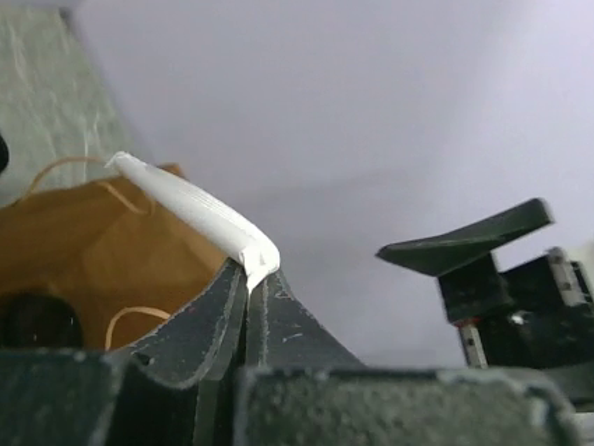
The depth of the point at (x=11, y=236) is 17.4 in.
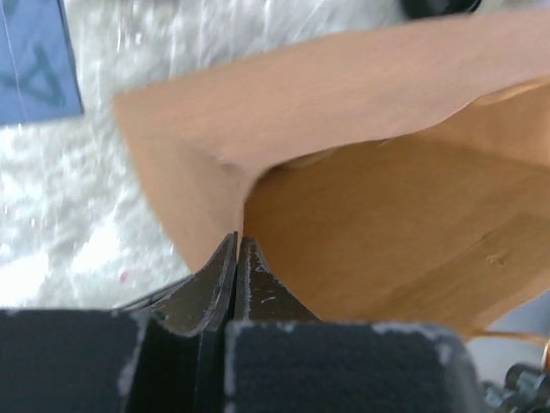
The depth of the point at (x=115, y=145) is 15.5 in.
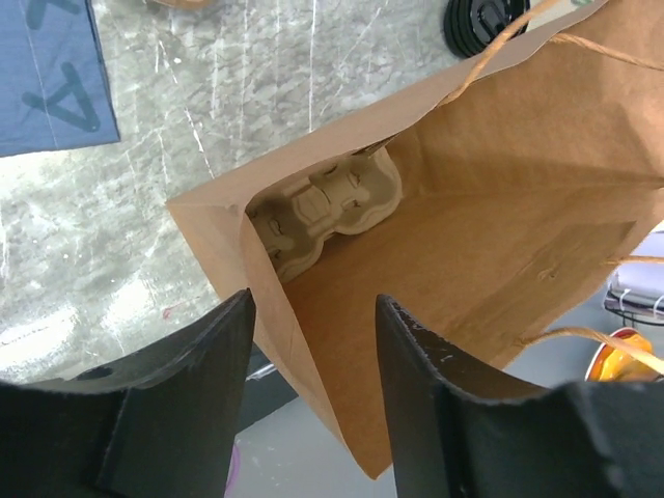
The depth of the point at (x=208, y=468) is 3.7 in.
